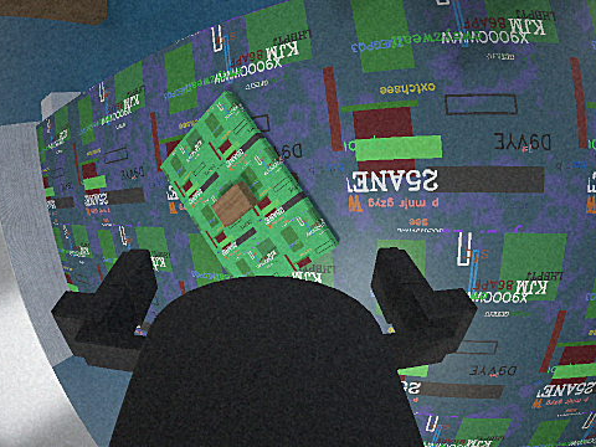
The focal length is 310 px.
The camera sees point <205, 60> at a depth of 32.9cm.
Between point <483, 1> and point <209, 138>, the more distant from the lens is point <209, 138>.
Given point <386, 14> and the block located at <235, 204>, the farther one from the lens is the block located at <235, 204>.
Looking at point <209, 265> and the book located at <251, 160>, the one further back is point <209, 265>.
